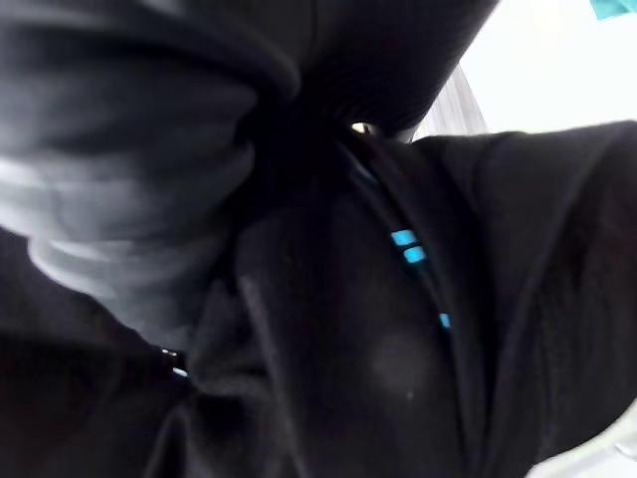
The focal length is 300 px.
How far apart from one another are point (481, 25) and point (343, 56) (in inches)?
2.32

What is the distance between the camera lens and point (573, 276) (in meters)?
0.068

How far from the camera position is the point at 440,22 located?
0.077 m

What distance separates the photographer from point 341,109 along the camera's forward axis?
8.7 centimetres

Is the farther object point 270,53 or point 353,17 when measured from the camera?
point 353,17

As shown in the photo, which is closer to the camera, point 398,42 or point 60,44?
point 60,44

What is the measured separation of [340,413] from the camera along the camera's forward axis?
61 millimetres

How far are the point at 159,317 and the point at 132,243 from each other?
0.061 ft

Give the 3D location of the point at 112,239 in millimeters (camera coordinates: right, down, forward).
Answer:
(-40, -3, 60)

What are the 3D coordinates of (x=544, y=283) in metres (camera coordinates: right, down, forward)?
(0.052, 0.007, 0.067)

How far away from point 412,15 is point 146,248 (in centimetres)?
8.4

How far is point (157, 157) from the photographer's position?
51mm

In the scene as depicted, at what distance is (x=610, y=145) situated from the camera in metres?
0.071

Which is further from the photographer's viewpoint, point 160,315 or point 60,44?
point 160,315

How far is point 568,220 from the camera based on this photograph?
68 millimetres

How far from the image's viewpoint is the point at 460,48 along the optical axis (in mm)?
93

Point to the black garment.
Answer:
(398, 328)

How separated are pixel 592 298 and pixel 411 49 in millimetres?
76
